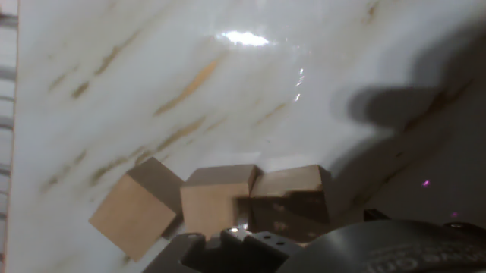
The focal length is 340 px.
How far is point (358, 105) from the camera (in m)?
0.26
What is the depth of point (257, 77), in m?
0.26
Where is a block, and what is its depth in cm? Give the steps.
Position in the image: (139, 209)
Edges: (112, 241), (171, 172)
Size in pixels = √((171 − 112)² + (241 − 172)²) = 91 px
True size ≈ 6.7 cm
Depth = focal length × true size ÷ size in pixels = 340 × 6.7 ÷ 91 = 25.0 cm
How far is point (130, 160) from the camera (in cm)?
29.2
